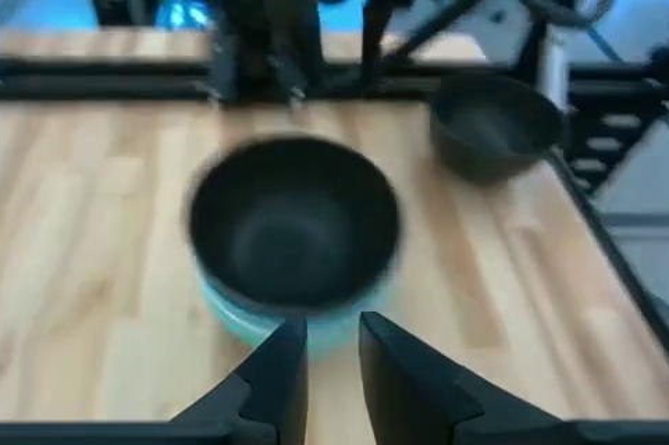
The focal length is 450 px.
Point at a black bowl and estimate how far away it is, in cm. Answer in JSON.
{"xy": [292, 210], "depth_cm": 36.1}
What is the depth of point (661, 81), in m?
0.65
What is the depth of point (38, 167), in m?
0.51
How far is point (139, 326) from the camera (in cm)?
39.5
